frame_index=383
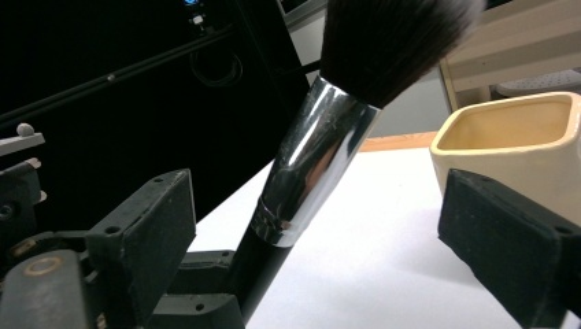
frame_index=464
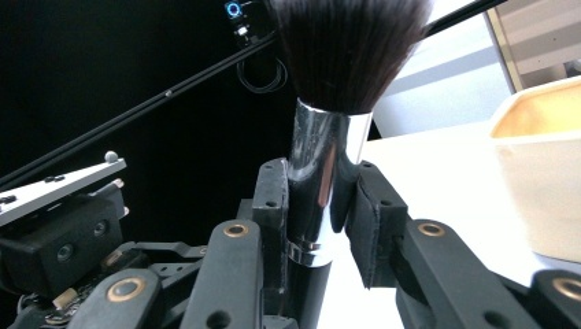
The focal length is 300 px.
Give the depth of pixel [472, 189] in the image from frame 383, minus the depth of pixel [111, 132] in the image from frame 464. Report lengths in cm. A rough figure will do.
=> -107 cm
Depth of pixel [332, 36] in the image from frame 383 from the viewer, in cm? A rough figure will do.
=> 8 cm
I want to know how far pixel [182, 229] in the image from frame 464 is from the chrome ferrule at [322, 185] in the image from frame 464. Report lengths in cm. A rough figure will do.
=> 136 cm
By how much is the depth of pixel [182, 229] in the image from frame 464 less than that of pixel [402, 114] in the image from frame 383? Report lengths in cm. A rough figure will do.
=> 27 cm
